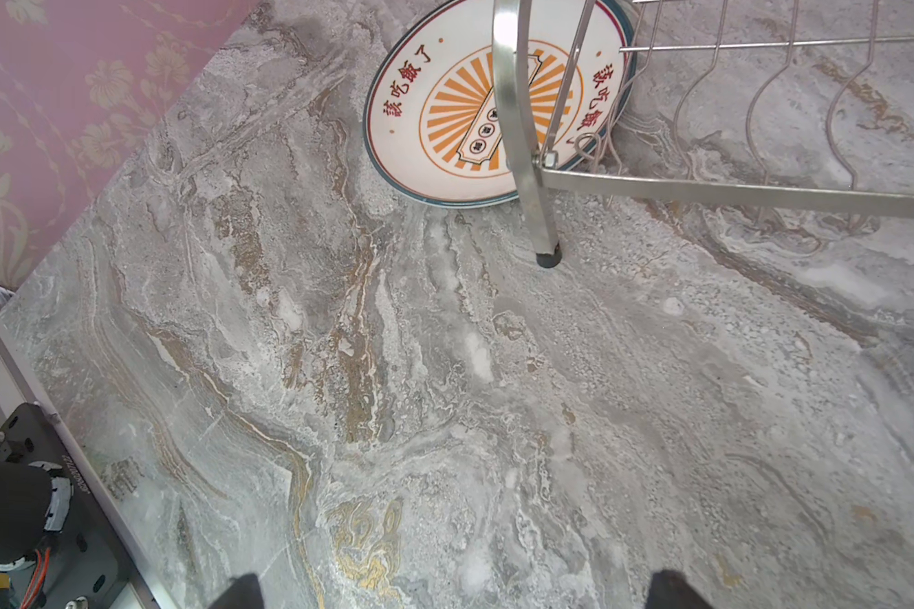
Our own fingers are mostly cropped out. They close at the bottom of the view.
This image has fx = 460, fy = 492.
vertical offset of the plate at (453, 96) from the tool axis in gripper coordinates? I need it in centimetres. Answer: up 8.3 cm
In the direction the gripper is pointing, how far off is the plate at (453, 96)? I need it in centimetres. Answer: roughly 35.2 cm
